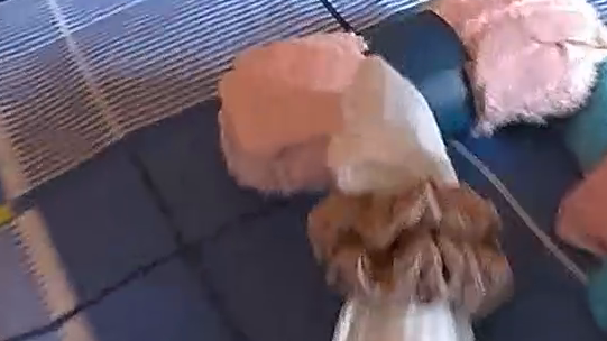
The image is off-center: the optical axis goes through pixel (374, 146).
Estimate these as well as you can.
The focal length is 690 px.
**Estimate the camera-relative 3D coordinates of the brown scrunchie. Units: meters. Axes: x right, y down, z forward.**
(0.013, 0.016, 0.166)

